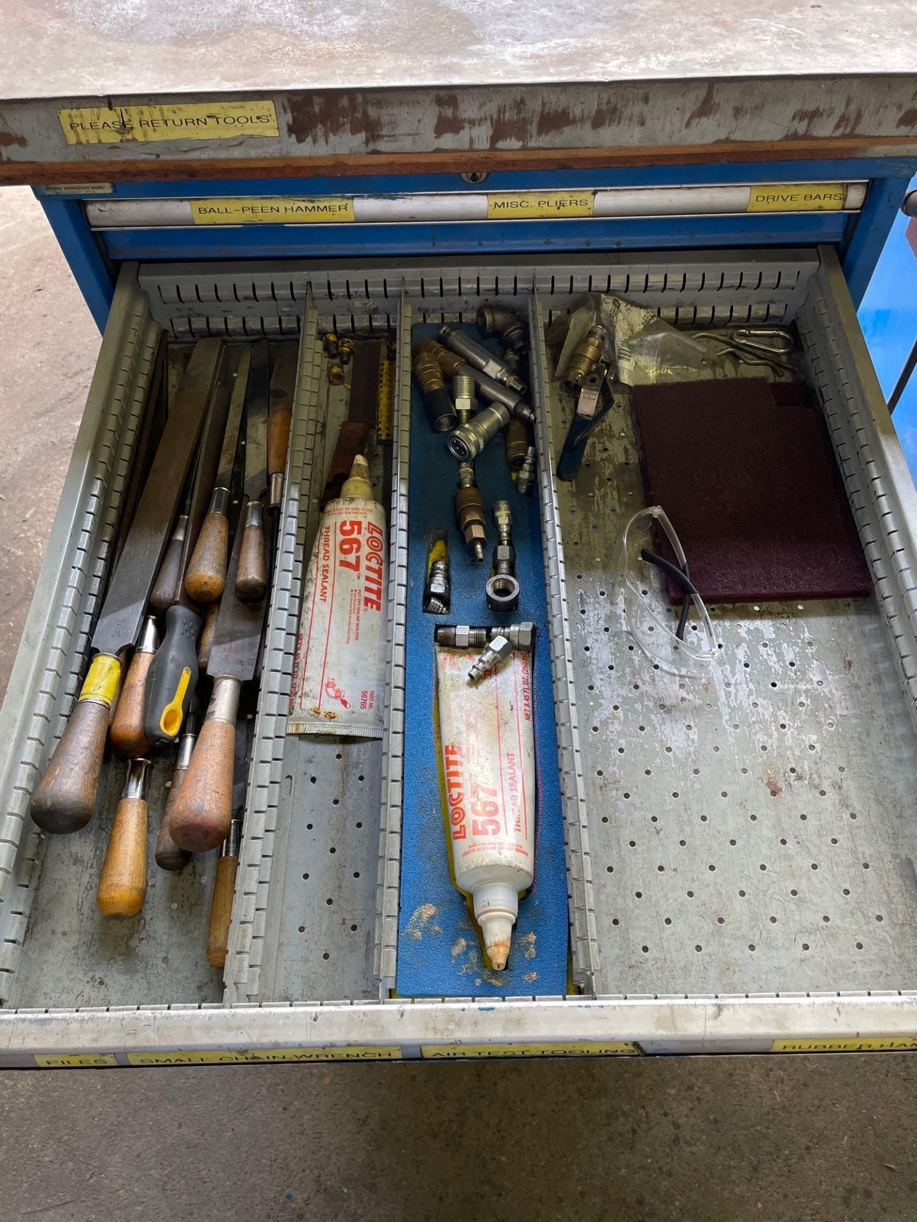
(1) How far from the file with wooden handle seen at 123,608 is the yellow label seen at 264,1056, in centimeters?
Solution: 37.4cm.
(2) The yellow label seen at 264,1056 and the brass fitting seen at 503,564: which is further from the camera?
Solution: The brass fitting.
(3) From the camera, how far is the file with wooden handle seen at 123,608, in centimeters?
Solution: 100.3cm.
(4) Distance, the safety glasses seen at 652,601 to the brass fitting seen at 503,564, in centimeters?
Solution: 13.0cm.
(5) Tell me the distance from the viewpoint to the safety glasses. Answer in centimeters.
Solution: 105.8cm.
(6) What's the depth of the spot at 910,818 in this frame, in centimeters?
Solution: 95.5cm.
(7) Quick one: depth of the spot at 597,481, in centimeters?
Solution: 112.8cm.
